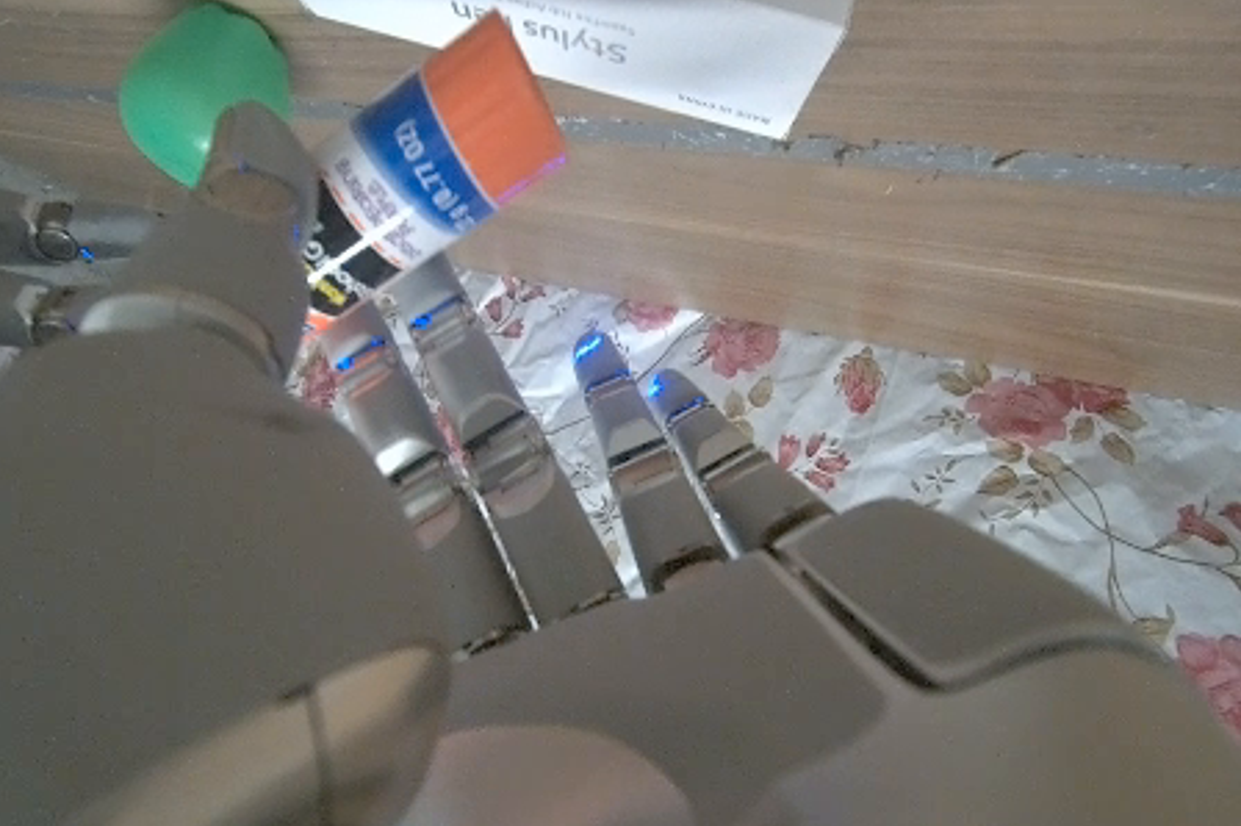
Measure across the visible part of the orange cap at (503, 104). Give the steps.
Actual span ≈ 1.7 cm
Opposite edges: (449, 132), (538, 86)
Span in the image = √((538 − 449)² + (132 − 86)²) = 100 px
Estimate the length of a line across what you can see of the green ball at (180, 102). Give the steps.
Actual span ≈ 7.3 cm
Opposite edges: (130, 138), (269, 42)
Span in the image = √((269 − 130)² + (138 − 42)²) = 169 px
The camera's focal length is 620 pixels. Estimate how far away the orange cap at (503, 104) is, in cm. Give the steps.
Distance = focal length × actual span / span in the image = 620 × 1.7 / 100 = 10.5 cm
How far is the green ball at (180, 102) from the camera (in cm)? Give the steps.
Distance = focal length × actual span / span in the image = 620 × 7.3 / 169 = 26.8 cm
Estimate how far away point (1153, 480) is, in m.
0.409
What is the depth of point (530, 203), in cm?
40.6
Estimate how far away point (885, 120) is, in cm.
23.1
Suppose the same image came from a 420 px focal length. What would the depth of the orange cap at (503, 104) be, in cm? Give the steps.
Distance = focal length × actual span / span in the image = 420 × 1.7 / 100 = 7.1 cm
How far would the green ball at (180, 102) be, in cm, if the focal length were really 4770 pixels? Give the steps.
Distance = focal length × actual span / span in the image = 4770 × 7.3 / 169 = 206.0 cm
